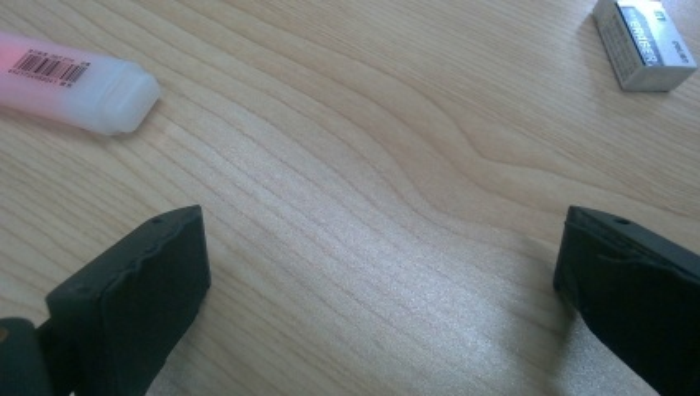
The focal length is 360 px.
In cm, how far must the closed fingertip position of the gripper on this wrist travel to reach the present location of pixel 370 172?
1.5

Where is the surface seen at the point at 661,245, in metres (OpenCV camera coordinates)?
(0.057, 0.009, 0.065)

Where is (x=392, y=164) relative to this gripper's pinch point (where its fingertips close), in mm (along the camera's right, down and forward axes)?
(5, -17, 2)

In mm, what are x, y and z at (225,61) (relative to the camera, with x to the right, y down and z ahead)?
(-47, -51, 134)

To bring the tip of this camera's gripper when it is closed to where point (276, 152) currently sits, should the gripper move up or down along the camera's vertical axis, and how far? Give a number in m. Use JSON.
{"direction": "up", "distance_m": 0.021}

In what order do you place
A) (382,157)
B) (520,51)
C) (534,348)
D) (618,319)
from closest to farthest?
(618,319)
(534,348)
(382,157)
(520,51)

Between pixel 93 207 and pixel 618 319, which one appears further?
pixel 93 207

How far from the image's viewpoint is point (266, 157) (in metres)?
0.115

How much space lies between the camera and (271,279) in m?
0.098

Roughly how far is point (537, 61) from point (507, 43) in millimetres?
13

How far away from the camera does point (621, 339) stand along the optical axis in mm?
69

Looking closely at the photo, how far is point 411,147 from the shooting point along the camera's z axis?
117 mm

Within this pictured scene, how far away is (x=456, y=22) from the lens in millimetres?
144

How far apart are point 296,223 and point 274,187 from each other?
14mm

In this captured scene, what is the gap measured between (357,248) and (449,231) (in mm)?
27

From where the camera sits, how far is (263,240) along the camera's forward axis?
0.103 m

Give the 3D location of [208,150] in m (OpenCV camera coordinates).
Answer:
(-0.046, -0.015, 0.117)

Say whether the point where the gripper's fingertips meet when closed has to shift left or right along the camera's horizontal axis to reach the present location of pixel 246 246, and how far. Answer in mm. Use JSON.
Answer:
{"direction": "left", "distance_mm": 38}

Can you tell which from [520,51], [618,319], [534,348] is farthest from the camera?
[520,51]

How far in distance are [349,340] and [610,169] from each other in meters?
0.097

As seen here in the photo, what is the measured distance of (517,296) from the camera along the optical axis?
9.6 cm

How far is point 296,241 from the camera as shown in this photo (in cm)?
10.3

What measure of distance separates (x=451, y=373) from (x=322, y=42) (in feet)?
0.397

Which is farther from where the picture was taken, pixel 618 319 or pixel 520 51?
pixel 520 51

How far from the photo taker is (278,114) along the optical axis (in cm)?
12.3

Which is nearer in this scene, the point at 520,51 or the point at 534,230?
the point at 534,230

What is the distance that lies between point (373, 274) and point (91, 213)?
0.086 meters
